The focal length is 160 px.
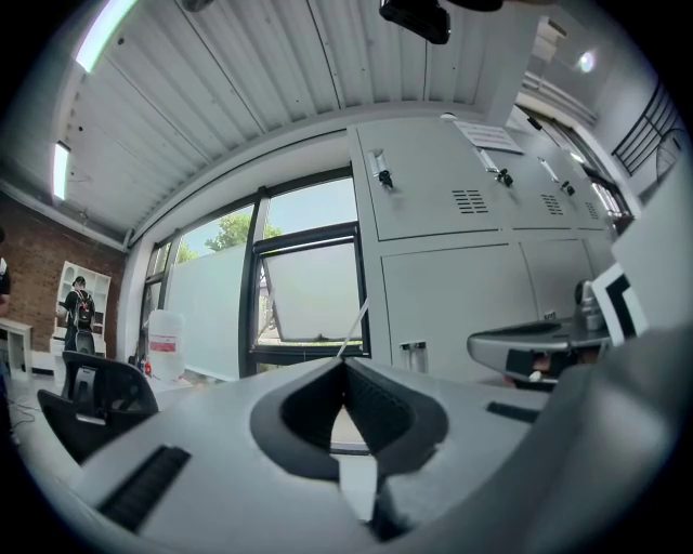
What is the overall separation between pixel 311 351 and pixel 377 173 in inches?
38.44

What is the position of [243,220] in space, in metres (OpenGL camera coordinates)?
(-1.074, 0.595, -1.521)

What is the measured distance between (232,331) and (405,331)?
1.465 m

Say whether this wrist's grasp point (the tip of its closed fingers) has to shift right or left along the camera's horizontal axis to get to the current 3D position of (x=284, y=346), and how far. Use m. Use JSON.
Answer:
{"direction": "left", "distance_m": 0.407}

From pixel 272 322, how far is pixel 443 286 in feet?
4.442

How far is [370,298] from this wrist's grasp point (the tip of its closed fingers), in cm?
15.7

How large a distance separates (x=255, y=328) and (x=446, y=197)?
51.50 inches

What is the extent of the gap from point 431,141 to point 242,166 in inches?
65.04

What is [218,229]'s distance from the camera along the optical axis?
62.62 inches

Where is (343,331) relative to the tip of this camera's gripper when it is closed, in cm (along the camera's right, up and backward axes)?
(-1.2, -35.5, -104.7)

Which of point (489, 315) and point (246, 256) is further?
point (246, 256)

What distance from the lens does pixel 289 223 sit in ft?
4.547

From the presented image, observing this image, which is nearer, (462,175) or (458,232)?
(458,232)

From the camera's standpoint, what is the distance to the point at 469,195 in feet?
0.894

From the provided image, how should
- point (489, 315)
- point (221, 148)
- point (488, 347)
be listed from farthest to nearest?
point (221, 148), point (489, 315), point (488, 347)

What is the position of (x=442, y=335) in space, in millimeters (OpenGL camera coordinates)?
(152, -93, -223)

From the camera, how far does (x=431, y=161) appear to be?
1.026 ft

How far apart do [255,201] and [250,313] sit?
1046mm

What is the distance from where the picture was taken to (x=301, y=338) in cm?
120.9

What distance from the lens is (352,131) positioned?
399 millimetres

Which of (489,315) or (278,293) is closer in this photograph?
(489,315)

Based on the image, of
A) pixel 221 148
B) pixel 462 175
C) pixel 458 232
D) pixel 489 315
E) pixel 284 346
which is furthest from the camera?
pixel 221 148

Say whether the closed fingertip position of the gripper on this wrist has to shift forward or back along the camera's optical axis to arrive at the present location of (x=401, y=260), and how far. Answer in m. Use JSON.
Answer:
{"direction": "forward", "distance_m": 0.158}

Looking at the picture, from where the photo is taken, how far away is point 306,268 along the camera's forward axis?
4.170 feet

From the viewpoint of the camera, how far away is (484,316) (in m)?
0.214

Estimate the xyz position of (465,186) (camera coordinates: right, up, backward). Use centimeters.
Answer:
(26.1, 19.4, -28.0)

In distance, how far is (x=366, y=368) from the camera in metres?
0.090
